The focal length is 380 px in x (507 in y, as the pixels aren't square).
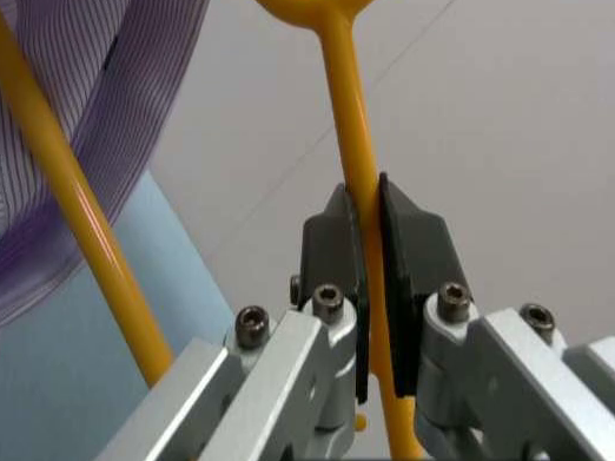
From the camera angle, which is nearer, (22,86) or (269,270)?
(22,86)

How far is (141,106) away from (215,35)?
0.509 metres

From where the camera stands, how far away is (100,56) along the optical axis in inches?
5.76

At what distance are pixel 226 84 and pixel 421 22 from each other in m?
0.322

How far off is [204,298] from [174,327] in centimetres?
7.3

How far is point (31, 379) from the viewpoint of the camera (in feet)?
1.603

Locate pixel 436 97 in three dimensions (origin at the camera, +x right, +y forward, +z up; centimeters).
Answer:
(20.5, 58.9, 15.9)

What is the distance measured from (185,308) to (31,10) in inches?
16.84

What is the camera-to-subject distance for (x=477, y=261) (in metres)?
0.569

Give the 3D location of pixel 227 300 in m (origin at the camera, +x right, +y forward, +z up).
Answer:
(-0.121, 0.596, -0.079)

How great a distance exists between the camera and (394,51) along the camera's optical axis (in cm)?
59.8

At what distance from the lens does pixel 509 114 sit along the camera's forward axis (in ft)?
1.900

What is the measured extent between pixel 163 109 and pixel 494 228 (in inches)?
21.20

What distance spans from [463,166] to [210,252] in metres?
0.407

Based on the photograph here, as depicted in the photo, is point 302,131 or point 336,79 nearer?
point 336,79

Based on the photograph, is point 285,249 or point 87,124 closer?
point 87,124

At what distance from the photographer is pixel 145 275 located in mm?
519

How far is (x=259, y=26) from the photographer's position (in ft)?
2.028

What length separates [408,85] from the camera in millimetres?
594

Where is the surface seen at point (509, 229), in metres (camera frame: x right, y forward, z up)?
(0.311, 0.569, 0.001)

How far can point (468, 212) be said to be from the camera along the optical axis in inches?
22.62
